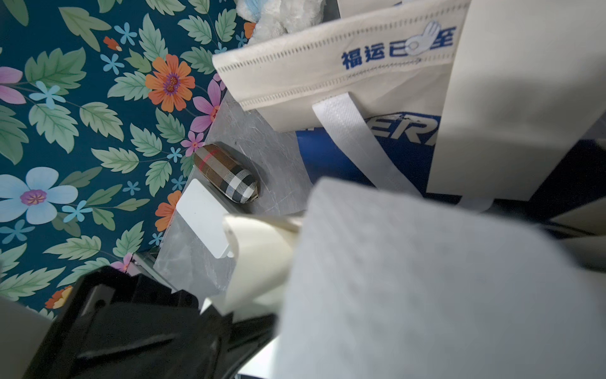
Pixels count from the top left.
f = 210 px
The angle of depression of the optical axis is 66 degrees.
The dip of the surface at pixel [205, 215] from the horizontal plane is 2 degrees.
